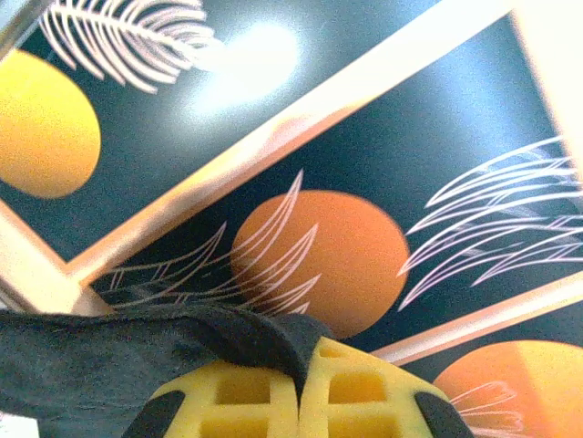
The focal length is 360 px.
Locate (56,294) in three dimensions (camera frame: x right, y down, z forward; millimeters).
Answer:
(-349, 109, 535)

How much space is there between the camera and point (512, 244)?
0.422 m

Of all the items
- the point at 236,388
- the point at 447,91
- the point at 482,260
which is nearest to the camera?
the point at 236,388

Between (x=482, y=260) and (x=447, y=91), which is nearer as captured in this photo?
(x=447, y=91)

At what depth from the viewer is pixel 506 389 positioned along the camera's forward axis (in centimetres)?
52.5

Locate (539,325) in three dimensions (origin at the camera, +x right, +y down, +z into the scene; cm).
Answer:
(32.8, 13.7, 46.8)

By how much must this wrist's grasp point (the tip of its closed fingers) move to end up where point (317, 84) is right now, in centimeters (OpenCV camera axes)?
(2.7, -17.5, 27.7)

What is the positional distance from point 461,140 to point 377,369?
1.201 ft

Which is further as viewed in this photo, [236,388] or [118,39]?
[118,39]

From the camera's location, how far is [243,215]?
17.61 inches

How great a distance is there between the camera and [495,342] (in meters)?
0.489

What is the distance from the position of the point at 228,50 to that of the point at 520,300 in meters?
0.460

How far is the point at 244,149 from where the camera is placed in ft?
1.346

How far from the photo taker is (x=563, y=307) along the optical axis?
1.483 feet

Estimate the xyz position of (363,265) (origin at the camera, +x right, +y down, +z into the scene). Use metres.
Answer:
(0.095, 0.057, 0.460)

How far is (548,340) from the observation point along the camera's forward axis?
18.82 inches

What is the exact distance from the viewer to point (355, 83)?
366 millimetres

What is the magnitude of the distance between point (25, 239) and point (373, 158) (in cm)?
48.3

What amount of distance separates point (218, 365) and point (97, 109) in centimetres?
42.4

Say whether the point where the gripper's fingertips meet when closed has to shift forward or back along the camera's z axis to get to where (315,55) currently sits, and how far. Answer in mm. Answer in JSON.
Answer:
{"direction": "forward", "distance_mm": 265}

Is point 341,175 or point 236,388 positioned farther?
point 341,175

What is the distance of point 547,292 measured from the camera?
17.55 inches

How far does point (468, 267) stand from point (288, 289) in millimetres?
231

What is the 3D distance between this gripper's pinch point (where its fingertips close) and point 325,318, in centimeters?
42.5

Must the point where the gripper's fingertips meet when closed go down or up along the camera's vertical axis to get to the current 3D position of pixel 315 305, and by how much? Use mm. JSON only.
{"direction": "down", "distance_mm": 81}

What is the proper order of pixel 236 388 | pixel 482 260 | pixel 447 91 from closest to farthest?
pixel 236 388 < pixel 447 91 < pixel 482 260

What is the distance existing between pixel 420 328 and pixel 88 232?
18.54 inches
